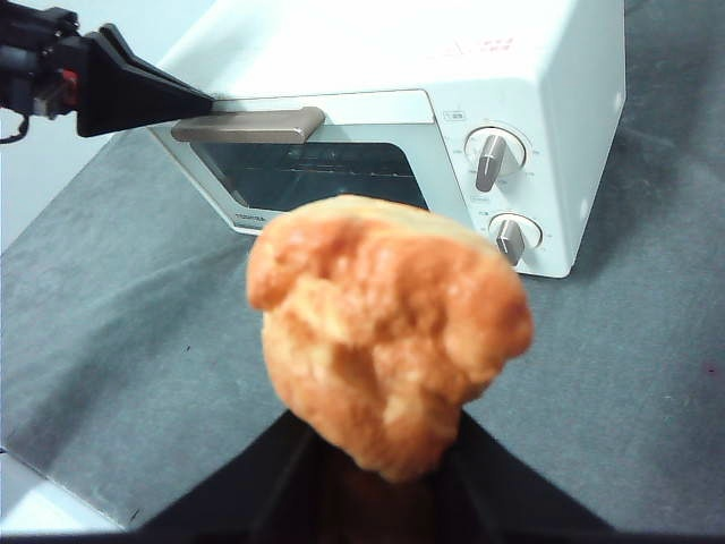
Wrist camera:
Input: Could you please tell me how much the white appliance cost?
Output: Sorry, the photo can't show that.
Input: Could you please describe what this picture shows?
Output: A lumpy golden-orange item that looks like bread is seen close to the camera, with a white toaster oven behind it on a dark grey surface and a black robotic gripper near the oven's handle.
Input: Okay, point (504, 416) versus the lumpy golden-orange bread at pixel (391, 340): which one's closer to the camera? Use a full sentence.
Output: Between point (504, 416) and the lumpy golden-orange bread at pixel (391, 340), the lens is nearest to the lumpy golden-orange bread at pixel (391, 340).
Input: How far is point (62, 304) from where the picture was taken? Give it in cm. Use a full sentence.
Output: Point (62, 304) appears at a camera distance of 67.3 cm.
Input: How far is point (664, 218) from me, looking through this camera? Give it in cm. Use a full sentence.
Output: The distance between the lens and point (664, 218) is 41.5 cm.
